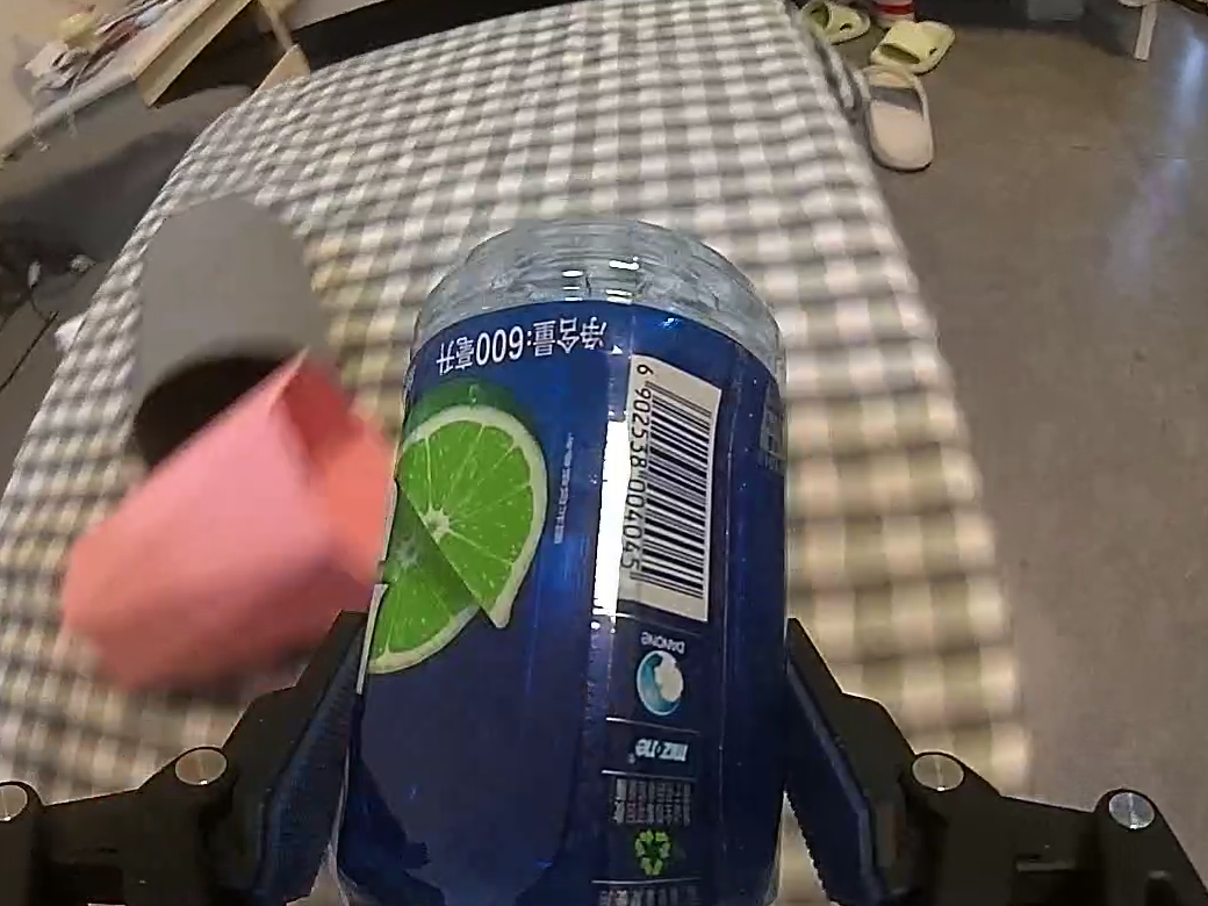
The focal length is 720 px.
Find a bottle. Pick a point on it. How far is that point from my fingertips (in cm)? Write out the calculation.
Where the fingertips would meet: at (573, 639), depth ≈ 12.9 cm
Bottle: at (567, 738), depth ≈ 7.9 cm
Forward = object depth - fingertip depth = 7.9 - 12.9 = -5.0 cm
Right of the fingertips ≈ -0.1 cm
Down from the fingertips ≈ -0.2 cm
Total distance = sqrt(forward^2 + right^2 + down^2) = sqrt((-5.0)^2 + (-0.1)^2 + (-0.2)^2) = 5.0 cm
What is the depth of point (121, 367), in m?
0.29
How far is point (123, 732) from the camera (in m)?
0.19
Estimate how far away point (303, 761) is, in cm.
7.8
